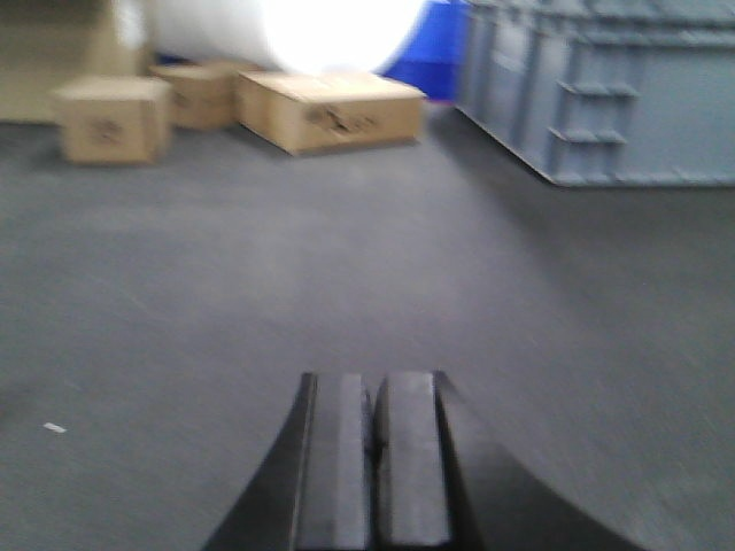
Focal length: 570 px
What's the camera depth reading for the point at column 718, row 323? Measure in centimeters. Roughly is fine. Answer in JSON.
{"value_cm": 48}

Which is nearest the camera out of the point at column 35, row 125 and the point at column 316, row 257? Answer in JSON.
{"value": "point at column 316, row 257"}

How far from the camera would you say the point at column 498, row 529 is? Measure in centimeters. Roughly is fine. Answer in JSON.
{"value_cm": 6}

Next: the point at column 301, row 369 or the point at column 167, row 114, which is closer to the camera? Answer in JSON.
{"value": "point at column 301, row 369"}

